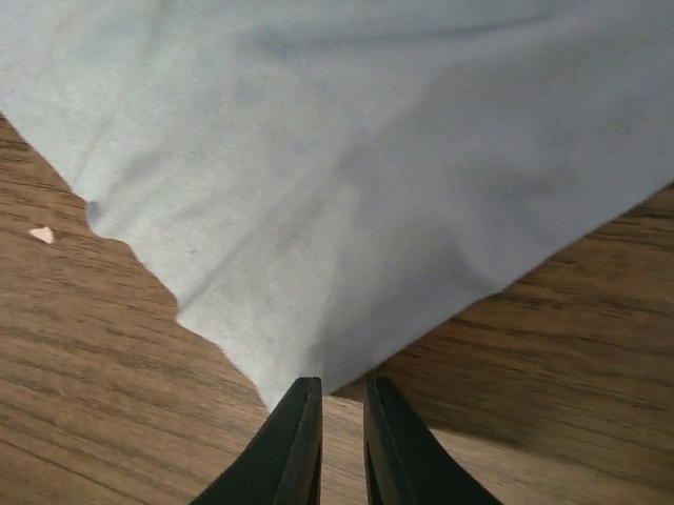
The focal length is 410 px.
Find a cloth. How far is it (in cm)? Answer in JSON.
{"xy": [333, 173], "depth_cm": 8.4}
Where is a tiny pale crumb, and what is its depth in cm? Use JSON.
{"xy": [43, 234], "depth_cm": 11.6}
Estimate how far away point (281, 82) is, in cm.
8.1
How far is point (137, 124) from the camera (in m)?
0.095
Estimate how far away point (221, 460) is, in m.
0.121
